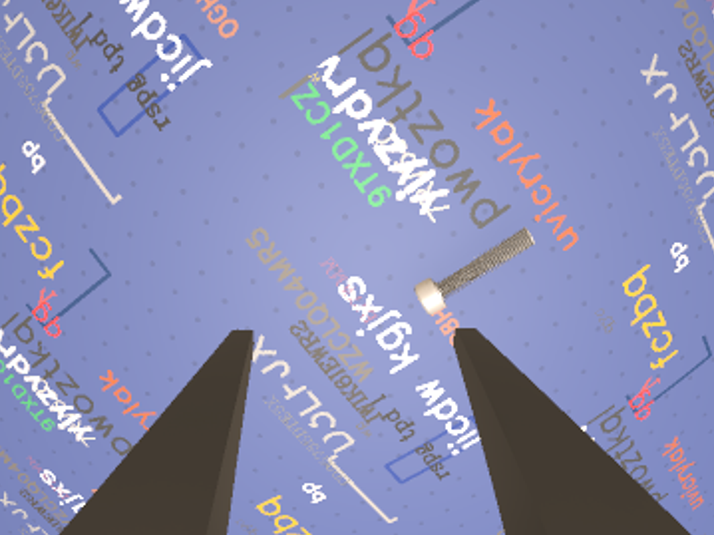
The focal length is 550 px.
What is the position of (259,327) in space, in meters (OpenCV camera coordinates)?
(-0.038, 0.024, 0.212)

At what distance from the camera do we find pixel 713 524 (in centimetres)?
25.9

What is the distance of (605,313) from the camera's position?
212 mm

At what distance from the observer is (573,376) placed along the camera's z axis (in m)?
0.221

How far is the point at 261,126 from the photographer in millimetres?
187

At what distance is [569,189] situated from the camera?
0.196 meters

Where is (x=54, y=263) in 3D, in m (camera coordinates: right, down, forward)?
(-0.124, 0.001, 0.203)

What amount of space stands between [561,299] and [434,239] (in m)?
0.059

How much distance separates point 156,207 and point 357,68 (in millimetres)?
91

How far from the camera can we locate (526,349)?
8.52 inches

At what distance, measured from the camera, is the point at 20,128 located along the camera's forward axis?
0.607 feet

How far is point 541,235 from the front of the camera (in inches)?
7.93
